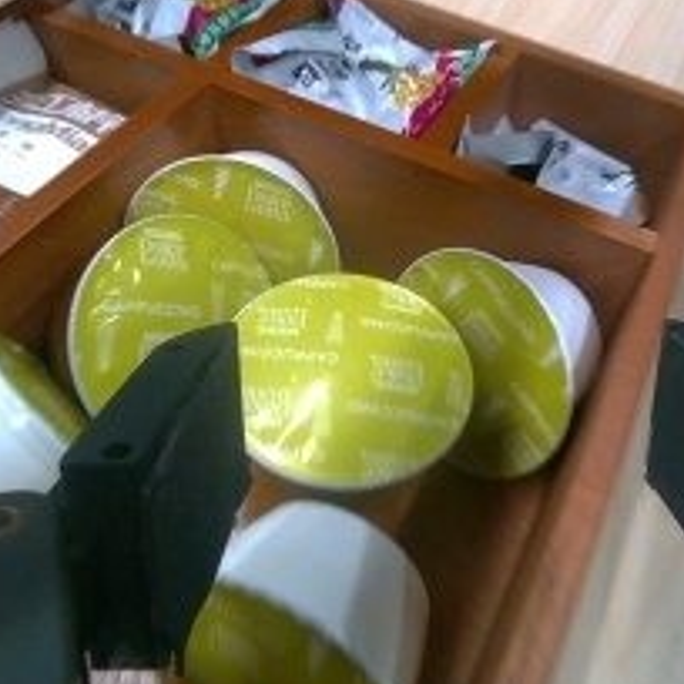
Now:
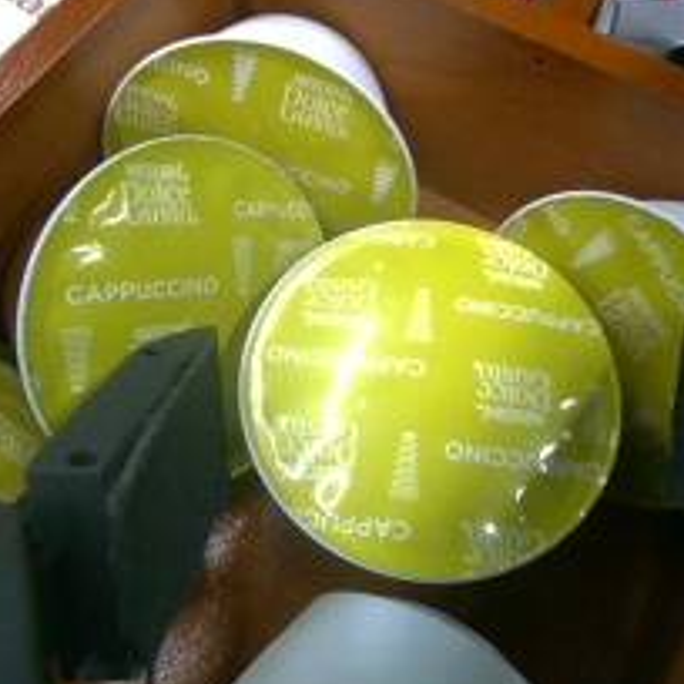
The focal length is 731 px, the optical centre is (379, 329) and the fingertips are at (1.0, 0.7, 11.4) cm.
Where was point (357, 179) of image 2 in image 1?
[297, 251]
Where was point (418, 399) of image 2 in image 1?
[332, 376]
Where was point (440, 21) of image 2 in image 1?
[353, 152]
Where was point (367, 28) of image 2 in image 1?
[305, 158]
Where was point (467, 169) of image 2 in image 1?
[373, 247]
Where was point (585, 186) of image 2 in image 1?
[448, 246]
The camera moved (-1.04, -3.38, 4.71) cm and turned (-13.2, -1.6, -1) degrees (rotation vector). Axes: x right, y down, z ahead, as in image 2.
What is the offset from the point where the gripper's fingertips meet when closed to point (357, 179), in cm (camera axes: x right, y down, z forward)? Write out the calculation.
Same point in image 1: (297, 251)
Lens distortion: small
With the camera's turn undone = (297, 251) rotated by (13.2, 1.6, 1) degrees = (317, 72)
Disparity in y = 72 - 179 = -107 px
Pixels from centre = 72 - 329 = -257 px
Depth = (focal length * move down - pixels from centre * move ahead) / disparity = (731 * (-3.38) - (-257) * 4.71) / (-107) = (-2470.78 - (-1210.47)) / (-107) = -1260.31 / (-107) = 11.8 cm
Right of the camera = (x - centre x) * depth / focal length = (357 - 379) * 11.8 / 731 = -0.4 cm
Down from the camera = (y - centre y) * depth / focal length = (179 - 329) * 11.8 / 731 = -2.4 cm
From the fingertips = (right, down, depth) - fingertips = (-0.4, -2.4, 11.8) - (1.0, 0.7, 11.4) = (-1.4, -3.1, 0.4) cm
If I closed now, would that point be between the fingertips? no
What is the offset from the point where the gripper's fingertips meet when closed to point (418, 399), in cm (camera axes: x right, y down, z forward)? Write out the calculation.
Same point in image 1: (332, 376)
Lens distortion: small
With the camera's turn undone = (332, 376) rotated by (13.2, 1.6, 1) degrees = (353, 206)
Disparity in y = 206 - 399 = -193 px
Pixels from centre = 206 - 329 = -123 px
Depth = (focal length * move down - pixels from centre * move ahead) / disparity = (731 * (-3.38) - (-123) * 4.71) / (-193) = (-2470.78 - (-579.33)) / (-193) = -1891.45 / (-193) = 9.8 cm
Right of the camera = (x - centre x) * depth / focal length = (418 - 379) * 9.8 / 731 = 0.5 cm
Down from the camera = (y - centre y) * depth / focal length = (399 - 329) * 9.8 / 731 = 0.9 cm
From the fingertips = (right, down, depth) - fingertips = (0.5, 0.9, 9.8) - (1.0, 0.7, 11.4) = (-0.5, 0.2, -1.6) cm
If I closed now, would that point be between the fingertips? yes
